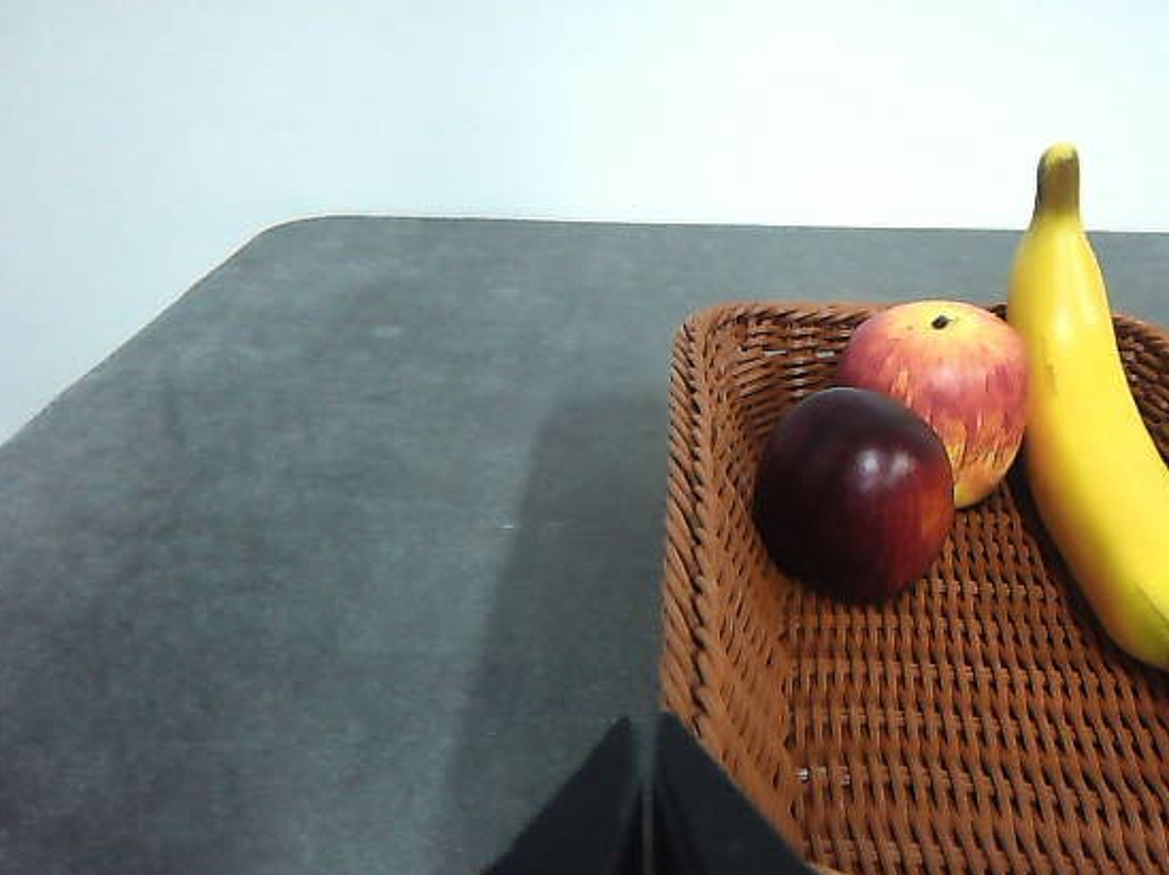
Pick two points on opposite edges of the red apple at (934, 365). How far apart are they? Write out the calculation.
Real size ≈ 6.9 cm
Endpoints: (882, 311), (1017, 450)
Apparent size = sqrt((1017 - 882)^2 + (450 - 311)^2) = 194 px
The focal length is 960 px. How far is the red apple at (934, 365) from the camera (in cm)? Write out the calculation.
Depth = focal length * real size / apparent size = 960 * 6.9 / 194 = 34.1 cm
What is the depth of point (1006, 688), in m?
0.29
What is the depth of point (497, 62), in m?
0.64
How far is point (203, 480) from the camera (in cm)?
39.5
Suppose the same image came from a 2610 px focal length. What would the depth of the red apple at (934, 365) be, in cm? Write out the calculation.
Depth = focal length * real size / apparent size = 2610 * 6.9 / 194 = 92.8 cm
